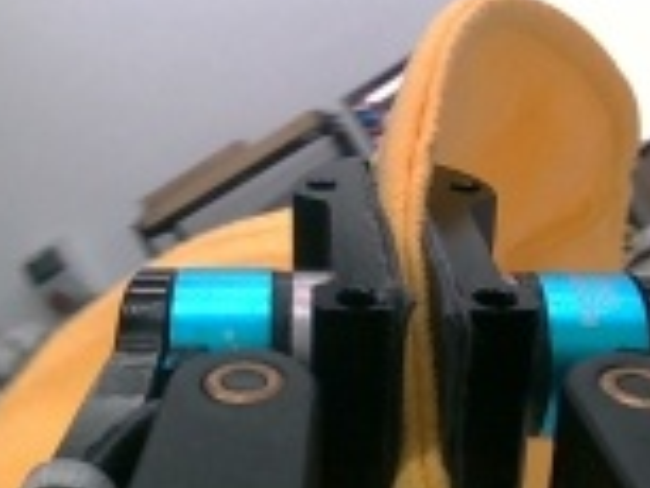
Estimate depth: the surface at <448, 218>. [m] 0.10 meters.
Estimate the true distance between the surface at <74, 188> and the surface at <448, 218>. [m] 3.21 meters.
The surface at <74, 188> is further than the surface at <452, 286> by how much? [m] 3.09 meters.
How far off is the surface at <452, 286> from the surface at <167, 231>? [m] 2.97 meters.
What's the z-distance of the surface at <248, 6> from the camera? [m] 2.98 meters.
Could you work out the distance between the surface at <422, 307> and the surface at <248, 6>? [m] 3.00 meters.
